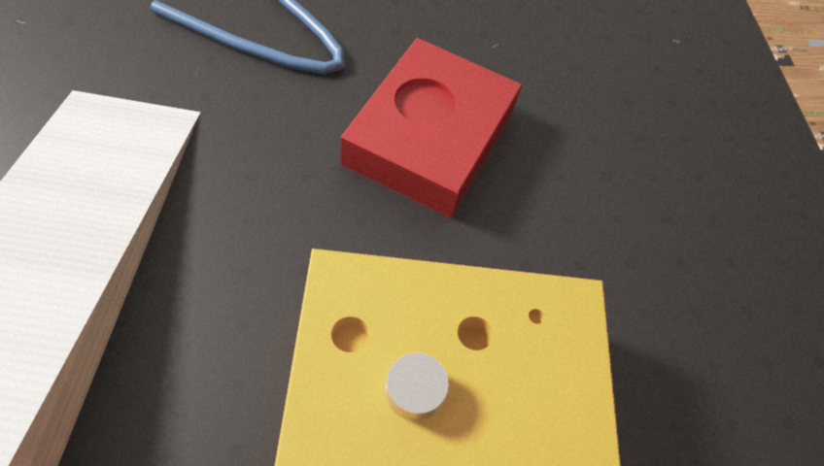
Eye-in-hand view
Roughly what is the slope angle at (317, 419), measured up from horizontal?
0 degrees

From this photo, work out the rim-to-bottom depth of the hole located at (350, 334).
5 mm

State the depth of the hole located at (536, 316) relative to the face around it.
3 mm

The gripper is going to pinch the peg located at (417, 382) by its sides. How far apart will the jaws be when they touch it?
16 mm

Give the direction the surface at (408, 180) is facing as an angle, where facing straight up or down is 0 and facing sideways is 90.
90 degrees

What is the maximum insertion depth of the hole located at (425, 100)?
3 mm

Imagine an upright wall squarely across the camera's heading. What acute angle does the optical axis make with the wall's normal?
59 degrees

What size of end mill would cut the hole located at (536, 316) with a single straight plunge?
5 mm

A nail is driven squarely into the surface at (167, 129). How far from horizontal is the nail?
79 degrees

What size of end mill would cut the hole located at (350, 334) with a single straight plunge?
11 mm

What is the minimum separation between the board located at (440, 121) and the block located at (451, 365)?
37 mm

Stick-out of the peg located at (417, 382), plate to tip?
8 mm

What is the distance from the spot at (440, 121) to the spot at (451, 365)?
104 mm

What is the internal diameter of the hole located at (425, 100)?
24 mm

